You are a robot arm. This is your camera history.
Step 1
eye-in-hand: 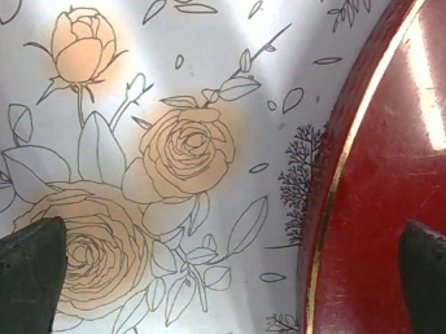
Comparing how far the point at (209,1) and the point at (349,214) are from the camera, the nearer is the point at (209,1).
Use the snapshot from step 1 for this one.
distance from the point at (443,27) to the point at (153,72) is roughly 8.8 cm
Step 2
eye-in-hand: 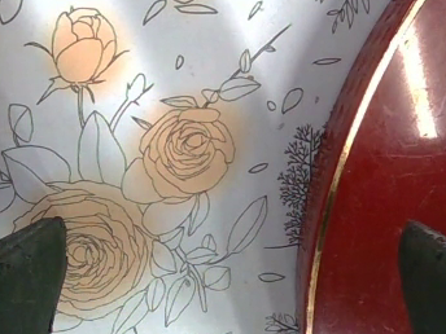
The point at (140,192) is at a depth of 15.7 cm.
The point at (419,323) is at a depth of 12.9 cm.
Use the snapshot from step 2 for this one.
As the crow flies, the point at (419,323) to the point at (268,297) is 6.0 cm.
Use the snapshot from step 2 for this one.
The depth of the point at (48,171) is 14.8 cm.
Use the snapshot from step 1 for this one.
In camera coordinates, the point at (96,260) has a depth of 15.9 cm.
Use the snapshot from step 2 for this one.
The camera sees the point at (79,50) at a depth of 14.1 cm.
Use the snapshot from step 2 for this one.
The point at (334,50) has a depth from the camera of 16.0 cm.
